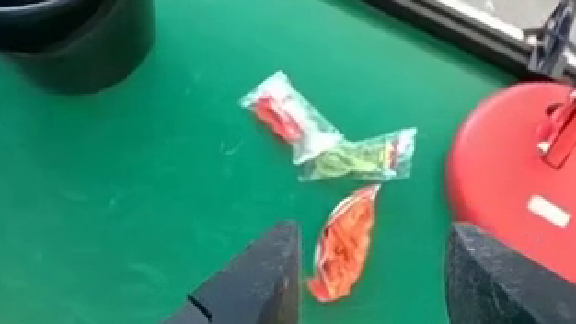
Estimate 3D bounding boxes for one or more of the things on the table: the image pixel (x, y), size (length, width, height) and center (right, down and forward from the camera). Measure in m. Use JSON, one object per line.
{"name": "green wrapped candy", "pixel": [387, 157], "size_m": [0.073, 0.033, 0.018], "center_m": [0.047, -0.003, 0.406]}

